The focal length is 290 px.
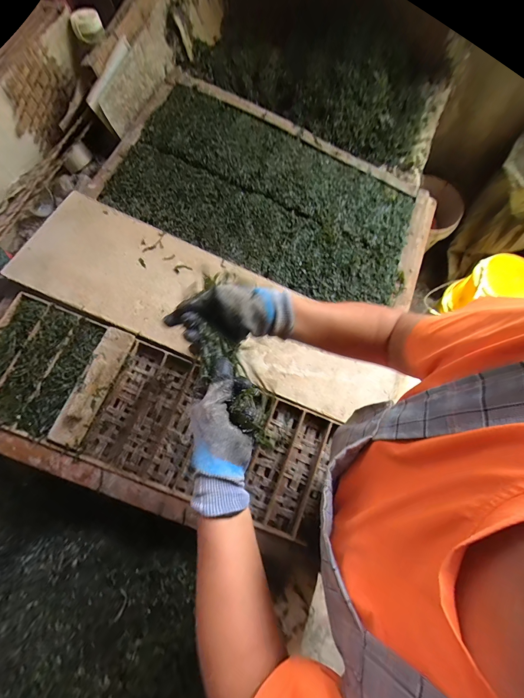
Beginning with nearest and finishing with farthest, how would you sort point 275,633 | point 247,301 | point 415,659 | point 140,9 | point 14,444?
point 415,659
point 275,633
point 247,301
point 14,444
point 140,9

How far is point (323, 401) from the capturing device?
588 millimetres

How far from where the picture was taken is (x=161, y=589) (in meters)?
0.509

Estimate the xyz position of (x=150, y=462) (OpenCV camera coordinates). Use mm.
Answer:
(-209, 213, 536)

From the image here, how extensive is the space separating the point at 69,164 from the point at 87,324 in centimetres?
49.7

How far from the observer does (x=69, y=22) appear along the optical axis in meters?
0.673

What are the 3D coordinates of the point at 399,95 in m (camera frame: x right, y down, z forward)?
(0.401, -0.741, 0.836)

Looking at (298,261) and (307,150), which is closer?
(298,261)

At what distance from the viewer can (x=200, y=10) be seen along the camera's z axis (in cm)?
92.6

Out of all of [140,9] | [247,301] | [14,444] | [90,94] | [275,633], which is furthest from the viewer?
[140,9]

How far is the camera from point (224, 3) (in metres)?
0.960

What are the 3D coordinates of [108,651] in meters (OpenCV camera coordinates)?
(-0.250, 0.493, 0.467)

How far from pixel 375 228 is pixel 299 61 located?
59.5 cm

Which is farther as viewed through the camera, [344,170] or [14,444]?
[344,170]

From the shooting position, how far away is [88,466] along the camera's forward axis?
0.505 metres

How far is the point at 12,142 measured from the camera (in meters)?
0.657

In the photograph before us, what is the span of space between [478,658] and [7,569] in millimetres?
815

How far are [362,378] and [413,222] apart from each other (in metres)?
0.494

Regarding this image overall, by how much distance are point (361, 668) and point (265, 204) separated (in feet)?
2.453

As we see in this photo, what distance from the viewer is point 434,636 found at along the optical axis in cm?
16.9

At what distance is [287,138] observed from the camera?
29.23 inches

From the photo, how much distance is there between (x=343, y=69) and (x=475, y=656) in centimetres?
111.2

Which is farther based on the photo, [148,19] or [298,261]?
[148,19]
